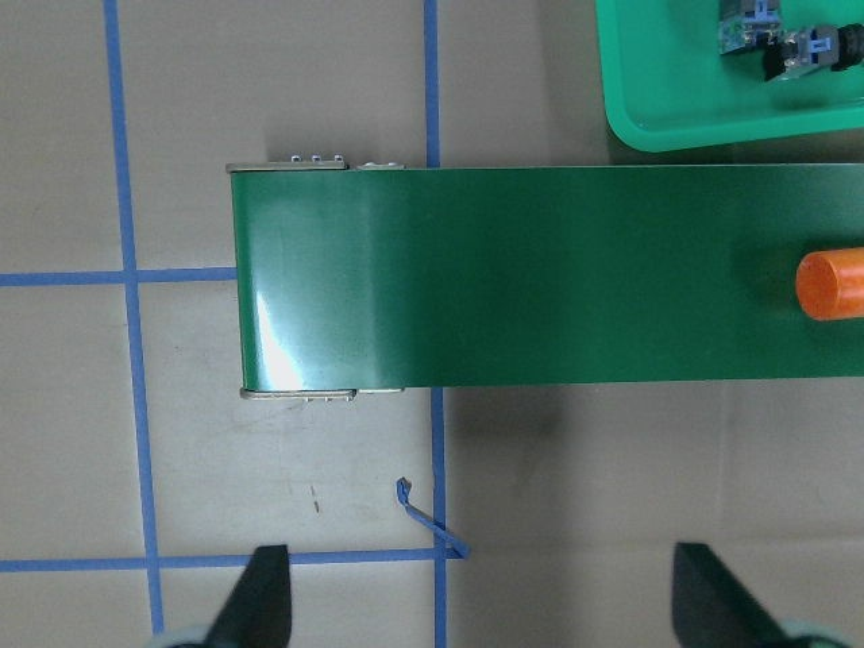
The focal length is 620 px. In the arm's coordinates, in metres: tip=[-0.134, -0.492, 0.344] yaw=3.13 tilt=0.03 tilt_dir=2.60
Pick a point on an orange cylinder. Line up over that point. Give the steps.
Orange cylinder: pixel (829, 280)
Spot straight below the gripper: (443, 361)
Error right in the picture ≈ 0.254 m
Error up in the picture ≈ 0.056 m
Picture right, in the arm's axes = (cos(yaw), sin(yaw)) = (cos(3.13), sin(3.13)) = (-1.000, 0.012)
Picture up, in the arm's axes = (-sin(yaw), cos(yaw)) = (-0.012, -1.000)
Move = error right * picture right + error up * picture up = 0.254 * (-1.000, 0.012) + 0.056 * (-0.012, -1.000) = (-0.255, -0.053) m
Target = tip + move = (-0.134, -0.492) + (-0.255, -0.053) = (-0.389, -0.545) m
Distance to move = sqrt((-0.255)^2 + (-0.053)^2) = 0.260 m
Lined up before the move (within 0.02 m)? 0.260 >= 0.02, so no
